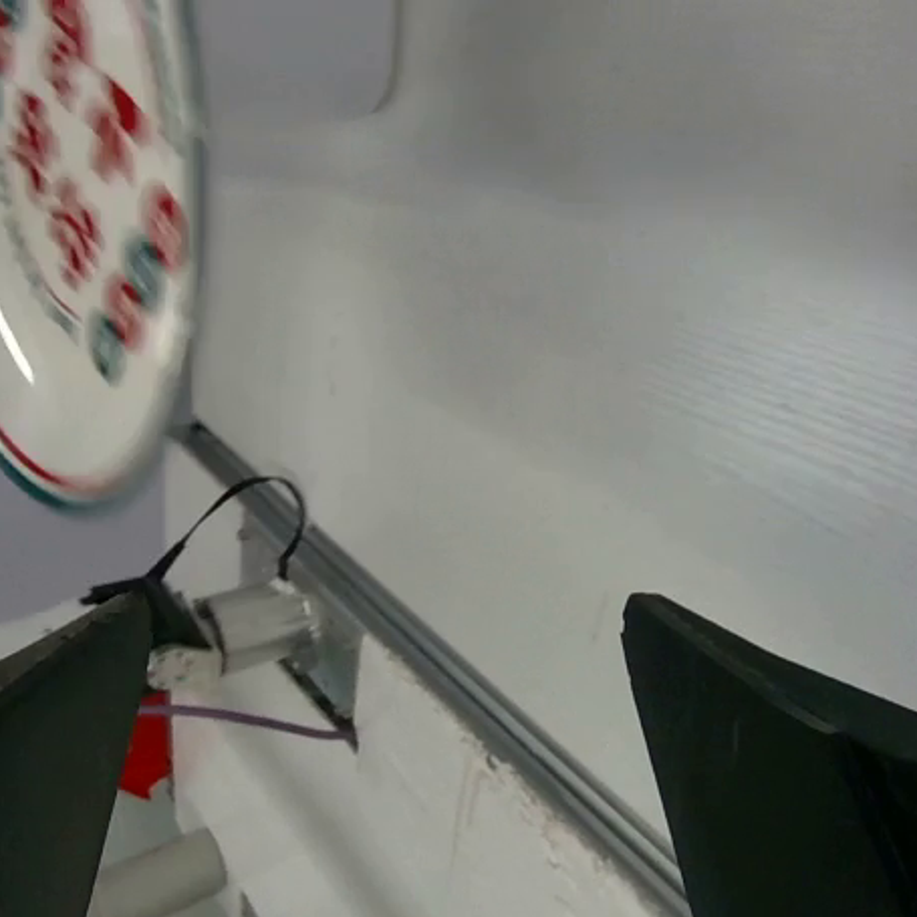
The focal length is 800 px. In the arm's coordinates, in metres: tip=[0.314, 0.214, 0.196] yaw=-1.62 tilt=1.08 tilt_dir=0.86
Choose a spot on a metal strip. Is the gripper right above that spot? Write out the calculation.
Metal strip: pixel (565, 784)
Spot straight below the gripper: (900, 462)
Gap right in the picture ~ -0.141 m
Gap up in the picture ~ -0.208 m
Picture right, in the arm's axes = (cos(yaw), sin(yaw)) = (cos(-1.62), sin(-1.62)) = (-0.049, -0.999)
Picture up, in the arm's axes = (-sin(yaw), cos(yaw)) = (0.999, -0.049)
Move = gap right * picture right + gap up * picture up = -0.141 * (-0.049, -0.999) + (-0.208) * (0.999, -0.049) = (-0.201, 0.151) m
New position = tip + move = (0.314, 0.214) + (-0.201, 0.151) = (0.113, 0.365) m
Length of the move = sqrt((-0.201)**2 + 0.151**2) = 0.251 m
Lined up (within 0.02 m)? 0.251 >= 0.02, so no
